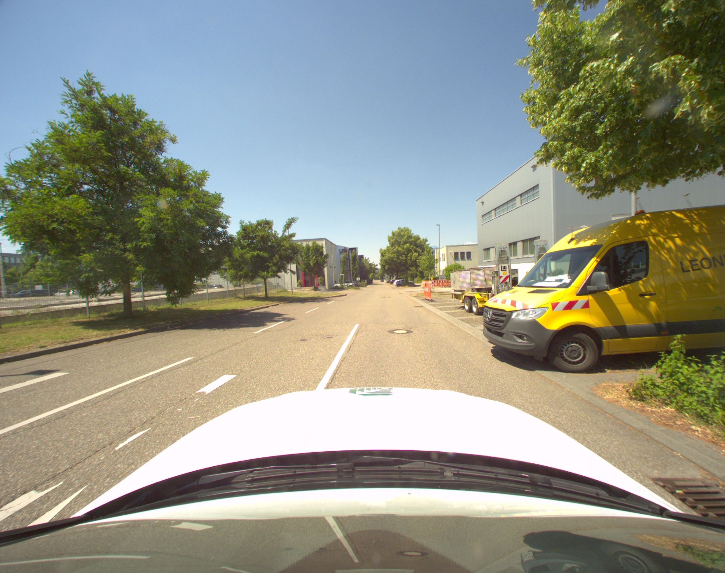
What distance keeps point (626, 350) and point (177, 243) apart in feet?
40.2

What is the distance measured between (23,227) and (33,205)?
154 cm

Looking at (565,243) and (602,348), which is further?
(565,243)

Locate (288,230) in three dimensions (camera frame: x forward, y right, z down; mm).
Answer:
(23654, -6900, -4723)

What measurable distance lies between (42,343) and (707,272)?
1365 centimetres

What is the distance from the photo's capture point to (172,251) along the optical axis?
935 cm

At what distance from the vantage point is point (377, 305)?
18210 mm

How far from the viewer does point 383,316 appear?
12.5 meters

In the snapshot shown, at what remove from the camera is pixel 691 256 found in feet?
14.4

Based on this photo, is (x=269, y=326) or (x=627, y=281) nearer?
(x=627, y=281)

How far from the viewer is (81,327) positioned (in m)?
8.91

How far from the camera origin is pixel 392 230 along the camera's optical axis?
5239 cm

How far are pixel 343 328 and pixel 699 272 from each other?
8.22m

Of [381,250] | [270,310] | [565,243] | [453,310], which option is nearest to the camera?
[565,243]

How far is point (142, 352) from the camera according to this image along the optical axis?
6.40m

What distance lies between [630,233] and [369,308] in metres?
12.9

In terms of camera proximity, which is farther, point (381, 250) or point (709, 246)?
point (381, 250)

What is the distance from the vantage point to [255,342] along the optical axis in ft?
24.5

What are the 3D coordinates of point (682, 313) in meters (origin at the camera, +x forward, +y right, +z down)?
(4.36, 5.06, 0.45)

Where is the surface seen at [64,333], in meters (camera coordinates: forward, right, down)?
(7.79, -8.71, 1.37)

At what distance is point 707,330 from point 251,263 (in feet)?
75.7

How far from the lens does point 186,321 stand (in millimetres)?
11011

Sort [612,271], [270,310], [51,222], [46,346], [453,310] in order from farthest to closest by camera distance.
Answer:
[270,310], [453,310], [51,222], [46,346], [612,271]
